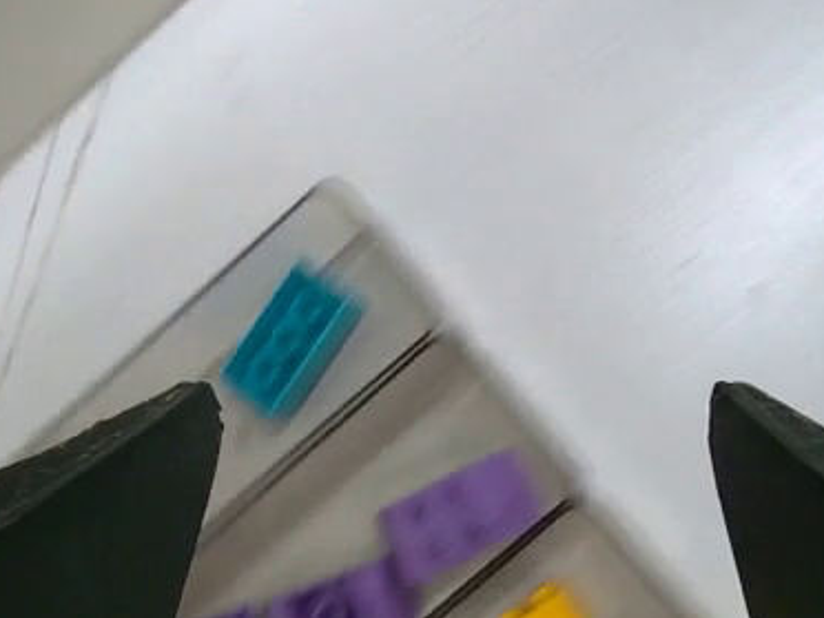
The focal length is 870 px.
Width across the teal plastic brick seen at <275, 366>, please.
36mm

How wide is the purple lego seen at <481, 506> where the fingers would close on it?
31mm

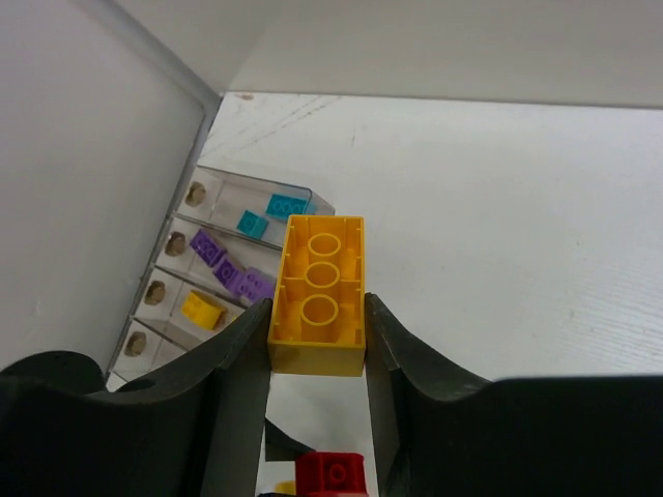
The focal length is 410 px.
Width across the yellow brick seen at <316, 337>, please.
31mm

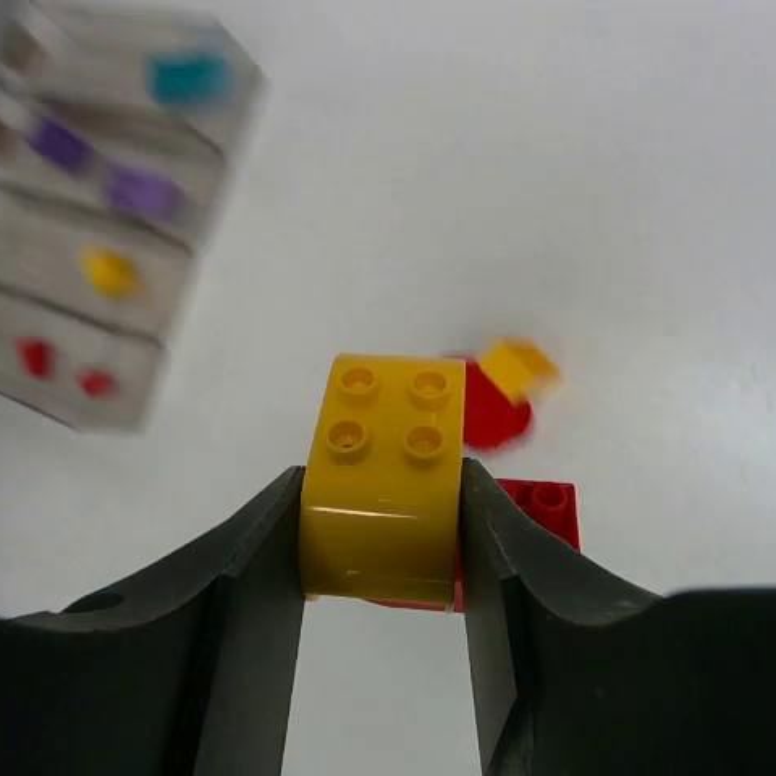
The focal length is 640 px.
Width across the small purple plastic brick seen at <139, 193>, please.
32mm

